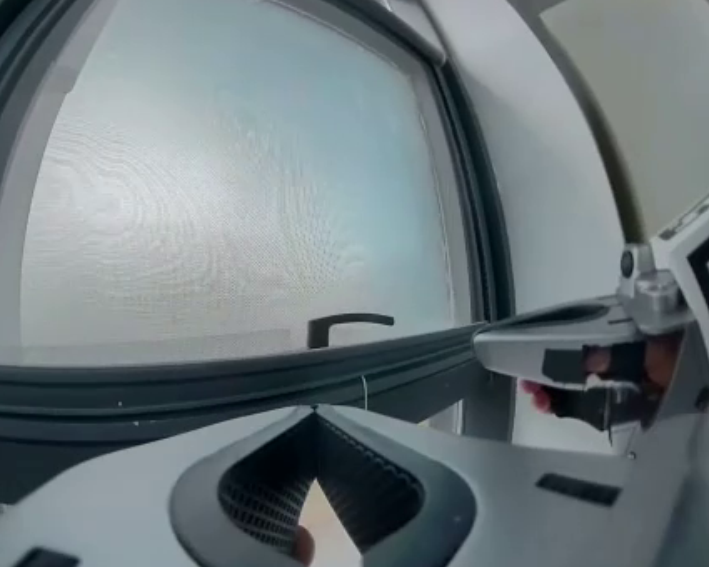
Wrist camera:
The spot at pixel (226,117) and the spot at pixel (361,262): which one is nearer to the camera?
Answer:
The spot at pixel (226,117).
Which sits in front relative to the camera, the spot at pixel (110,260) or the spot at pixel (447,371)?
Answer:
The spot at pixel (110,260).
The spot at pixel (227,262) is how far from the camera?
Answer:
26.2 cm.
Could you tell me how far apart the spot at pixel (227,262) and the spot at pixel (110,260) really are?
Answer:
12.6 cm.
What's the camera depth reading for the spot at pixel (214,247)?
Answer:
25.4 cm.
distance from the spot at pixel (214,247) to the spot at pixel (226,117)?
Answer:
18.9 cm.
